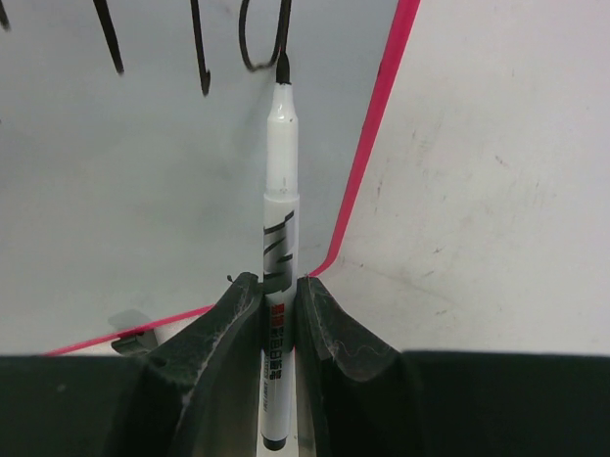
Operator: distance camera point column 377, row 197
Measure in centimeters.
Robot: About 26.8cm.
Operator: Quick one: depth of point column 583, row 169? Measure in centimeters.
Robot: About 30.1cm.
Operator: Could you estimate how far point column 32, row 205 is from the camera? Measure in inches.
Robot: About 8.8in.
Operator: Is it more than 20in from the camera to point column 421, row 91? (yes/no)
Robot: No.
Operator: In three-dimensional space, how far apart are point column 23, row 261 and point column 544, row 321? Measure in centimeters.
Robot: About 32.2cm.
